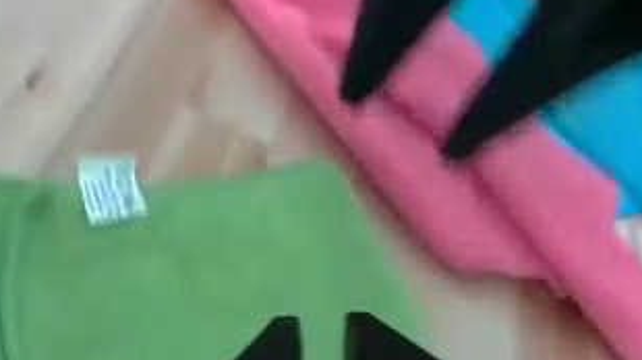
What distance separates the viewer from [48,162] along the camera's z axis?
0.246 metres

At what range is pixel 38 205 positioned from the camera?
218 mm

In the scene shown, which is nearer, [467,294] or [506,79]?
[506,79]

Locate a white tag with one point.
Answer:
(110, 191)

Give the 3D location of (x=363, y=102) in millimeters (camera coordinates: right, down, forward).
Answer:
(13, -25, 222)

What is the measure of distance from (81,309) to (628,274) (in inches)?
10.16

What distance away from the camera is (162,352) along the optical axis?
21.3cm

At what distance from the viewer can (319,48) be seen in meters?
0.341

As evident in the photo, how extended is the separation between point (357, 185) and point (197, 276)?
107 millimetres

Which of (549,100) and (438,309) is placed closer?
(549,100)

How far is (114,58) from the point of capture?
29.5 cm

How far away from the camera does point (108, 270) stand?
220 millimetres

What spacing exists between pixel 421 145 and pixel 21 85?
0.596 ft

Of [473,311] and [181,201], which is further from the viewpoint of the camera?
[473,311]

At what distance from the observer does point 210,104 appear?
0.306 meters

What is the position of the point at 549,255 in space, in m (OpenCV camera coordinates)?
(0.105, 0.036, 0.322)

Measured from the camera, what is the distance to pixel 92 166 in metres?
0.253

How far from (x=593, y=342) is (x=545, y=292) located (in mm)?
32
